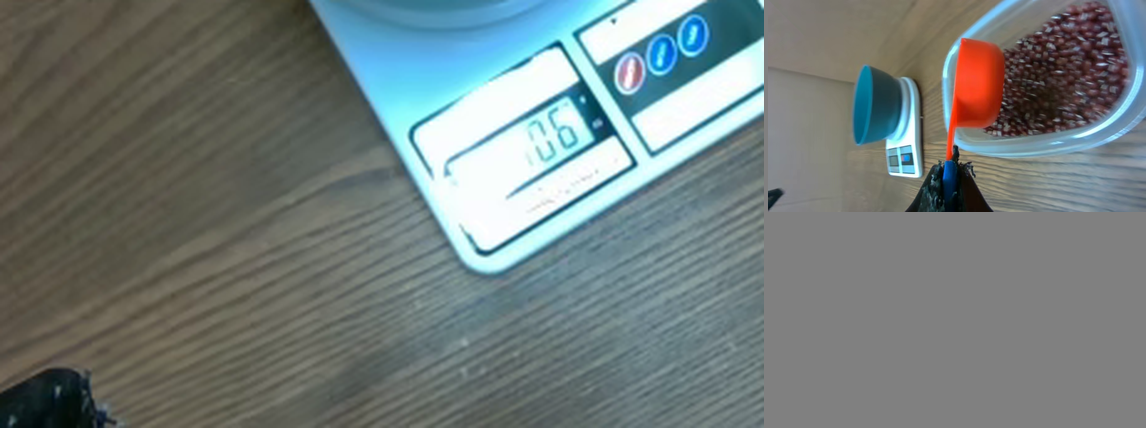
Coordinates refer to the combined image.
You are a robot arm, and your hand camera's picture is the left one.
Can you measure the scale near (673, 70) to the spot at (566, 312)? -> Approximately 10.0 centimetres.
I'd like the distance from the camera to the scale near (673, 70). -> Somewhere near 29.0 centimetres.
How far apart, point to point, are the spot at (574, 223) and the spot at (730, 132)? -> My estimate is 7.1 centimetres.
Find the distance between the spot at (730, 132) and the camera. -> Its depth is about 29.2 centimetres.
